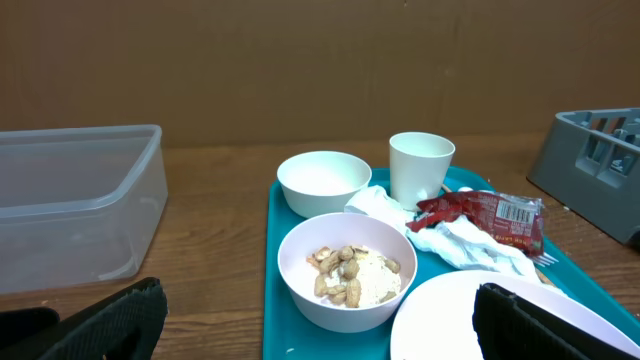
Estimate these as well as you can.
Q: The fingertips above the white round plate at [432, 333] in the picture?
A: yes
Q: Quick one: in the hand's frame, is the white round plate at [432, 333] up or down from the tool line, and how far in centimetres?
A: 15.4cm down
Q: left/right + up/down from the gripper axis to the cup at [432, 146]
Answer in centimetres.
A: 14.3cm right, 7.2cm down
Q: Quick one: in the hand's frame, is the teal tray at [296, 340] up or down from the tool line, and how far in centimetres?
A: 15.9cm down
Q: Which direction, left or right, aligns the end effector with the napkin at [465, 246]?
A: right
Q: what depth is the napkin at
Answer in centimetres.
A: ~32.4cm
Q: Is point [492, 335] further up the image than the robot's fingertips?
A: no
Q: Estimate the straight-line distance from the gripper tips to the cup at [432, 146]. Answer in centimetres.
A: ~36.1cm
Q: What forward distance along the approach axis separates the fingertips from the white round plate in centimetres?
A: ~11.0cm
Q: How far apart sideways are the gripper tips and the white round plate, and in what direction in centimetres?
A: 9.1cm right
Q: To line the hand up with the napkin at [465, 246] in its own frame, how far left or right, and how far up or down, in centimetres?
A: 14.5cm right, 13.0cm down
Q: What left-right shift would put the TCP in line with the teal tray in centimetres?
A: 1.9cm left
